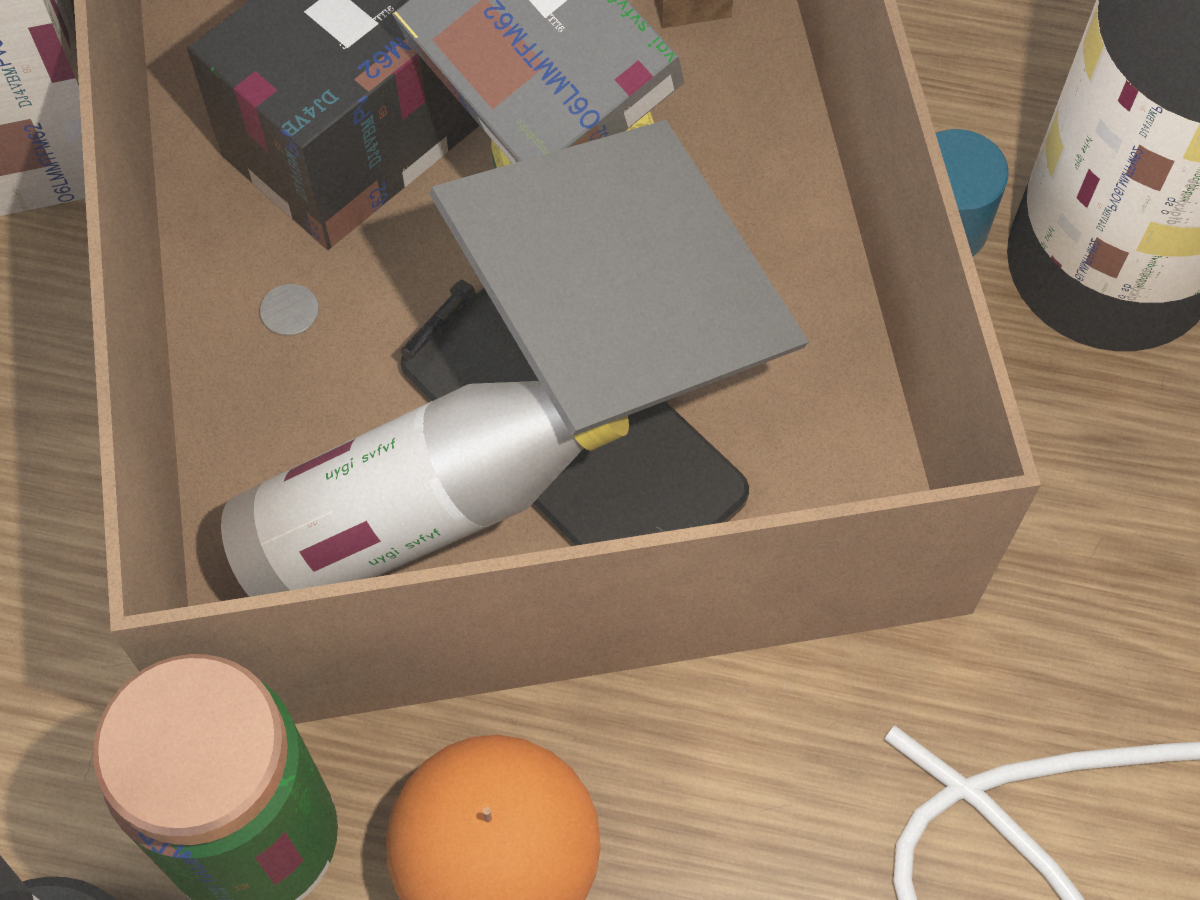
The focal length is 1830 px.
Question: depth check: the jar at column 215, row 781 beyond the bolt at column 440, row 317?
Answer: No

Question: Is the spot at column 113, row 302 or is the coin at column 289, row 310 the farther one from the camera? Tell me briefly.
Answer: The coin at column 289, row 310 is the more distant one.

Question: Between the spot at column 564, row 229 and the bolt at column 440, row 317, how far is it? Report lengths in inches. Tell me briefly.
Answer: ~4.1 inches

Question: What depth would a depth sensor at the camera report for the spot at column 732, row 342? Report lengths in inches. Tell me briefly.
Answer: About 25.5 inches from the camera.

